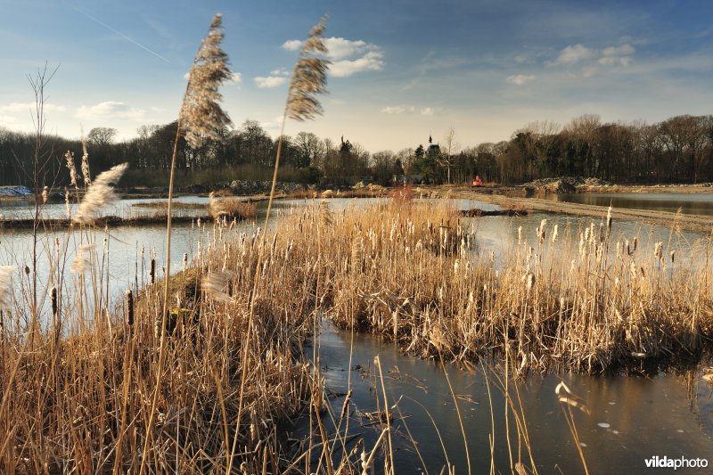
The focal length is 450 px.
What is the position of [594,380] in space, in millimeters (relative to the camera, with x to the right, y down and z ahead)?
(1920, 1153, 3602)

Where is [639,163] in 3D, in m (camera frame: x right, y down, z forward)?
(29.88, -7.81, 47.03)

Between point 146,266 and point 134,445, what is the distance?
233 inches

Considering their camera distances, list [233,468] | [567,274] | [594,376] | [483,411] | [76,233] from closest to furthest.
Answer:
[233,468] < [483,411] < [594,376] < [567,274] < [76,233]

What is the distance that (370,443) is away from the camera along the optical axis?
9.00 feet

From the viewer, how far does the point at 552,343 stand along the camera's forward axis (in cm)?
412

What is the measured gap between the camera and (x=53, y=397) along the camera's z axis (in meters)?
2.27

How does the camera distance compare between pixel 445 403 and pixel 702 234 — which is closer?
pixel 445 403

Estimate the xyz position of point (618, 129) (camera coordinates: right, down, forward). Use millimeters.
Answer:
(27305, -11257, 46500)

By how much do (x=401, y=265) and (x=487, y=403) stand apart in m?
2.44

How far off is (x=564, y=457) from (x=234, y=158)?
45.5 metres

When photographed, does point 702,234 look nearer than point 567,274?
No

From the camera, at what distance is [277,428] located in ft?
9.49

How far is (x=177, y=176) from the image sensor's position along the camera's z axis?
3706cm

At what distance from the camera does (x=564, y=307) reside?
14.8 ft

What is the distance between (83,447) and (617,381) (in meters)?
3.66

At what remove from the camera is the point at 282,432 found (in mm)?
2865

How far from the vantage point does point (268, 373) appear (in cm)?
319

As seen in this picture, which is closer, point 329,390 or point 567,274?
point 329,390

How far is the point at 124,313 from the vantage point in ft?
10.2

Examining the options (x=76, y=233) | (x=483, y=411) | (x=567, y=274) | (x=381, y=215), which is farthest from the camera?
(x=76, y=233)

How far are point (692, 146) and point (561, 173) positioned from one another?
14211mm

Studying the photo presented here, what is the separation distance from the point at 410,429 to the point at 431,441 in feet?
0.51
